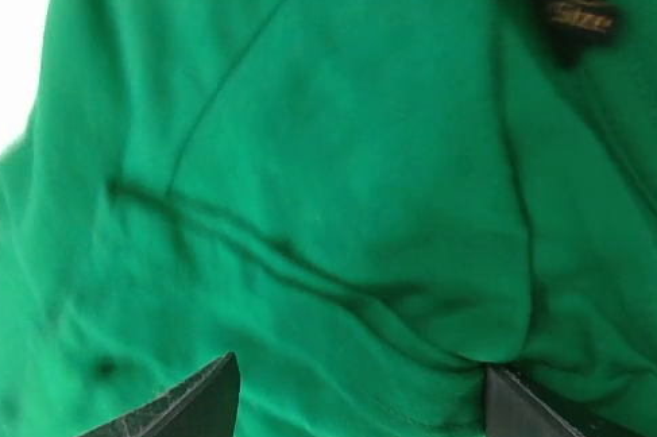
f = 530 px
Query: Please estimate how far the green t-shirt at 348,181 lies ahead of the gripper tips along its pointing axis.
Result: 28 millimeters.
